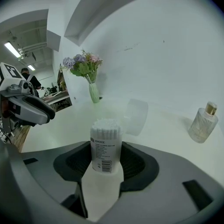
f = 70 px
* **d_depth(the point at [79, 72], the point at [75, 146]):** 0.221 m
* **d_depth(the point at [125, 81], the hinged lid at [136, 115]):** 0.110 m
* **d_depth(the point at [107, 85], the cotton swab container at [105, 144]):** 0.410 m
* **d_depth(the point at [52, 84], the point at [102, 93]):** 2.930 m
* **the point at [76, 125] depth:** 0.246 m
